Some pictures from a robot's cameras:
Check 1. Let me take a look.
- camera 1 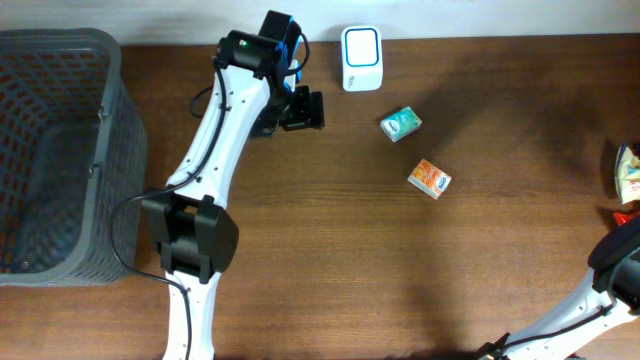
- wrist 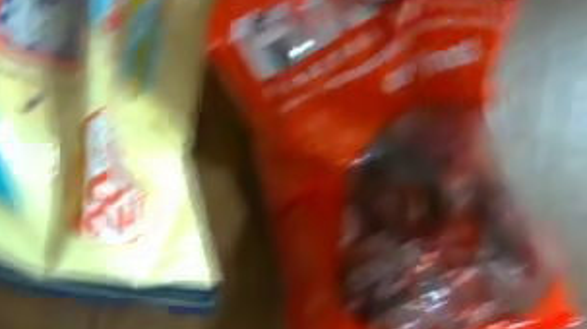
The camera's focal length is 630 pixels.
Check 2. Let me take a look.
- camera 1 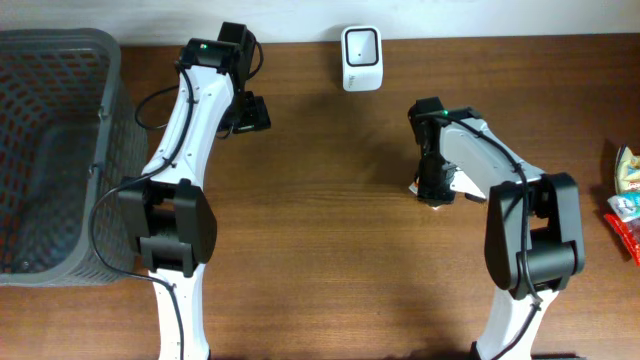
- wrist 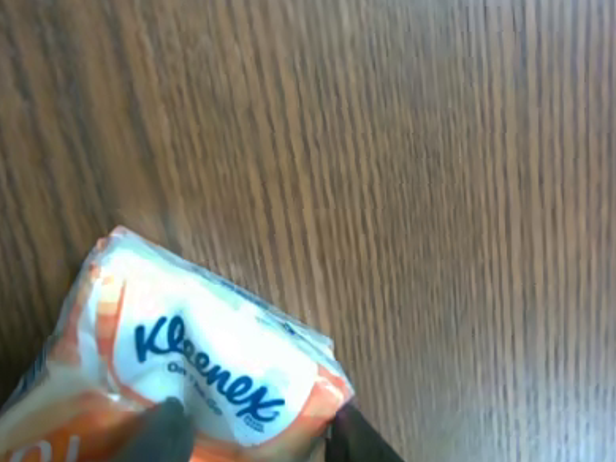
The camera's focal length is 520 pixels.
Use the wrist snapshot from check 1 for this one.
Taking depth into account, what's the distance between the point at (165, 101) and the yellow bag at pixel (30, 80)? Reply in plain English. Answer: In the real scene, the point at (165, 101) and the yellow bag at pixel (30, 80) are separated by 3.9 cm, point to point.
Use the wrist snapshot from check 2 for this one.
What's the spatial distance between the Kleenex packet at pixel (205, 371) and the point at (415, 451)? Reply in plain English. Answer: Going straight from the Kleenex packet at pixel (205, 371) to the point at (415, 451) covers 6.5 cm.
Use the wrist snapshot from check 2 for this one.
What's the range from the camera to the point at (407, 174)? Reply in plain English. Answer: The picture puts the point at (407, 174) at a depth of 10.7 cm.
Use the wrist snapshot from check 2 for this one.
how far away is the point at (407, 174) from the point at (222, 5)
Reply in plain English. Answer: distance from the point at (222, 5) to the point at (407, 174) is roughly 4.9 cm
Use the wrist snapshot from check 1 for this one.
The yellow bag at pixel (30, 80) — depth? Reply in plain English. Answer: The distance between the lens and the yellow bag at pixel (30, 80) is 17.3 cm.
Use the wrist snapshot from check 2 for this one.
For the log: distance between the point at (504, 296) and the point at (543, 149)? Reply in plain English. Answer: Measured point to point, the point at (504, 296) and the point at (543, 149) are 3.2 cm apart.
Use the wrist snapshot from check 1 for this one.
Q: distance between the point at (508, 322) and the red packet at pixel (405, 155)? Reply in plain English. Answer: Going straight from the point at (508, 322) to the red packet at pixel (405, 155) covers 6.3 cm.
